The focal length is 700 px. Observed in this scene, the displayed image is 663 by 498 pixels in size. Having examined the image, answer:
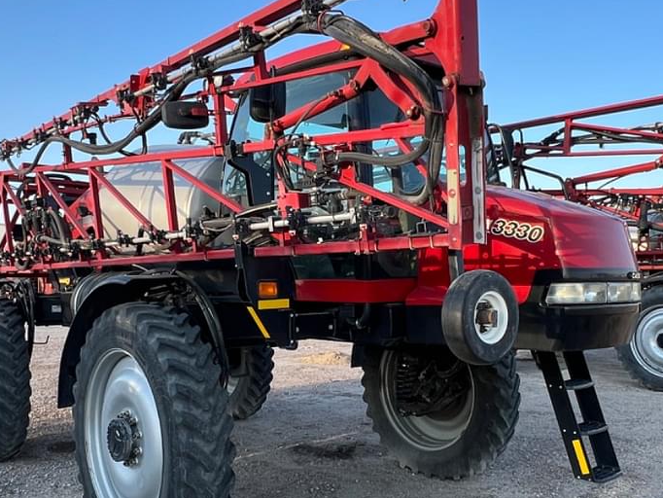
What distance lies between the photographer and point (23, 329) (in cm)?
544

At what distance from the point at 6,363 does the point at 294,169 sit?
2.93m

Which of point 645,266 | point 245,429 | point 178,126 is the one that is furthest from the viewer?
point 645,266

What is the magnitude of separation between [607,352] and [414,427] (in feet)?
25.2

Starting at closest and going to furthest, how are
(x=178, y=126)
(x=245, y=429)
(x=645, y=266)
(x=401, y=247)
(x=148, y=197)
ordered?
(x=401, y=247) < (x=178, y=126) < (x=148, y=197) < (x=245, y=429) < (x=645, y=266)

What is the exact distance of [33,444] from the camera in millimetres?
5721

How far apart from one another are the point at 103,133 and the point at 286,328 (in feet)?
7.05

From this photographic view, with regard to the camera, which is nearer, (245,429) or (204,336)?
(204,336)

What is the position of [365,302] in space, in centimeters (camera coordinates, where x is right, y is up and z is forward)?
(18, -28, 365)

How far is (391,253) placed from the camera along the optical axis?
3813 millimetres

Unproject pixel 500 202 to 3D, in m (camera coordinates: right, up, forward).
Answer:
(0.97, 0.27, 3.98)

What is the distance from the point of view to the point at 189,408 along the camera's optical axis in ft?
9.98

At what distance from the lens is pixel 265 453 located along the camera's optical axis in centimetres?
526

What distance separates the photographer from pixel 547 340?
3584 mm

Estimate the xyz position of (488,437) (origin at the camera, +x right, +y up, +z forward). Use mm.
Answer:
(987, -1182, 4336)

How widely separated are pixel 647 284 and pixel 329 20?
6.71 meters

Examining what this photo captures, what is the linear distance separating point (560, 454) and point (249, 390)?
274 cm

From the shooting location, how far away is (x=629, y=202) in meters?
9.72

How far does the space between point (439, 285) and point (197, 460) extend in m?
1.52

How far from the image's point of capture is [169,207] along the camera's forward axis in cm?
401

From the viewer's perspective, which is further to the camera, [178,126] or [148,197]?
[148,197]

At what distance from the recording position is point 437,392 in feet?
15.3

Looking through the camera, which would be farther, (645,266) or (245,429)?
(645,266)
